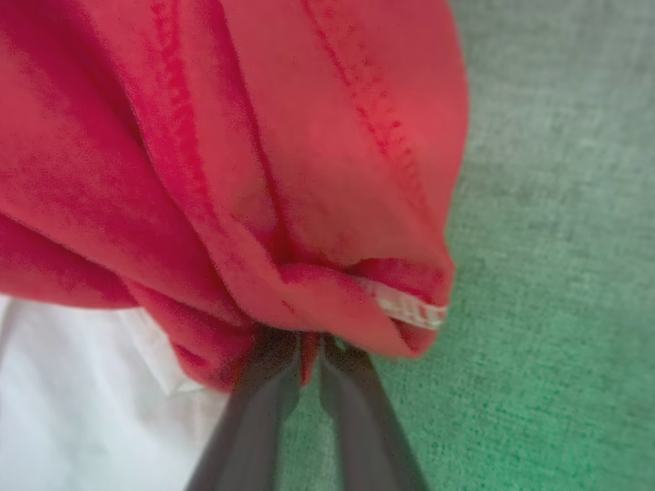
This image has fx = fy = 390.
[request] Nearer to camera: the spot at pixel (588,250), or the spot at pixel (448,478)?
[reply] The spot at pixel (588,250)
[request] Find the distance between the spot at pixel (634,251) and the camera. In centimeters, please.
[reply] 7.4 centimeters
[request] Find the distance between the spot at pixel (566,150) and the camera. In centimeters, please.
[reply] 7.3 centimeters
[request] Give the depth of the spot at pixel (493,49) relative to the camera. In centimeters, please.
[reply] 6.8 centimeters
[request] Estimate how far the spot at pixel (560,60) lies from the spot at pixel (588,250) in the physical scene. In centimeters, please.
[reply] 3.6 centimeters
[request] Let me know the depth of the spot at pixel (560,60). In centimeters, please.
[reply] 6.7 centimeters
[request] depth of the spot at pixel (571,163)
In centimeters, please.
[reply] 7.3 centimeters
